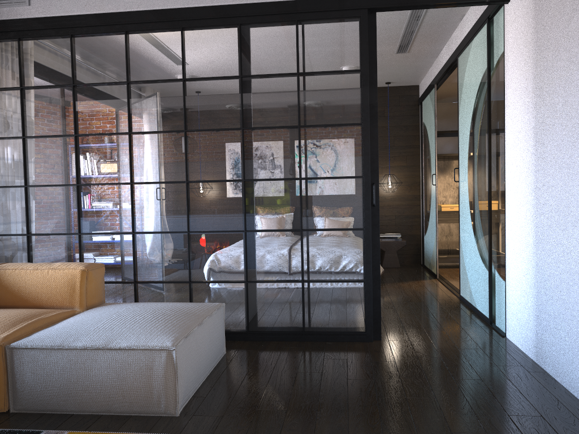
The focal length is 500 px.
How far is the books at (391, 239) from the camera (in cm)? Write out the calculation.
Edge pixels: (380, 239), (402, 239)
True size ≈ 33.2 cm
Apparent size = 402 - 380 = 22 px
Depth = focal length * true size / apparent size = 500 * 33.2 / 22 = 754.5 cm
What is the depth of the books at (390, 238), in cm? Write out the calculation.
Edge pixels: (380, 238), (401, 238)
True size ≈ 31.8 cm
Apparent size = 401 - 380 = 21 px
Depth = focal length * true size / apparent size = 500 * 31.8 / 21 = 757.1 cm
